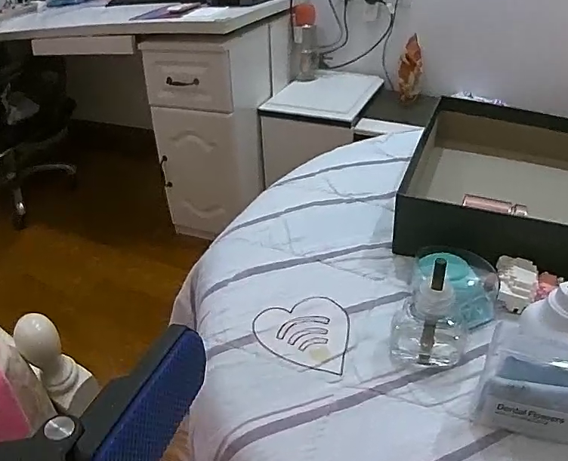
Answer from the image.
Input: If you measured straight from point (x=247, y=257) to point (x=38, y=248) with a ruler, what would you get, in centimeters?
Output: 149 cm.
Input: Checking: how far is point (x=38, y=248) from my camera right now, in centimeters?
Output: 156 cm.
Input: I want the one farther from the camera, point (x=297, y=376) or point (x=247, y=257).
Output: Point (x=247, y=257).
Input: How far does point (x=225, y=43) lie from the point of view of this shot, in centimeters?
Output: 114 cm.
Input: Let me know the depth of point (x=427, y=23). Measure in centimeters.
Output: 138 cm.
